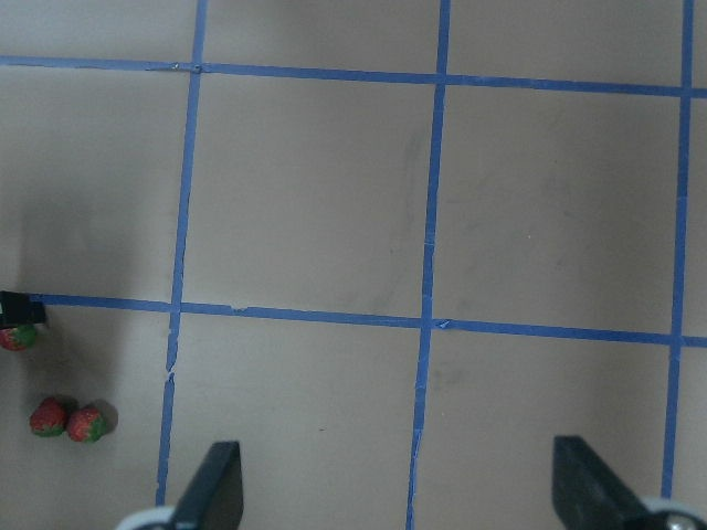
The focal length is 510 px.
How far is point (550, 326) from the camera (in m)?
0.489
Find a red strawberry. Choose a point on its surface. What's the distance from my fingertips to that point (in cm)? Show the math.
Where the fingertips would meet: pixel (394, 451), depth ≈ 16.0 cm
Red strawberry: pixel (48, 420), depth ≈ 47.7 cm
Ahead = object depth - fingertip depth = 47.7 - 16.0 = 31.7 cm
Right of the fingertips ≈ -29.9 cm
Down from the fingertips ≈ 8.6 cm
Distance = √(ahead² + right² + down²) = √(31.7² + (-29.9)² + 8.6²) = 44.4 cm
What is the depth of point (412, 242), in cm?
49.6
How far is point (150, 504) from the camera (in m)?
0.497
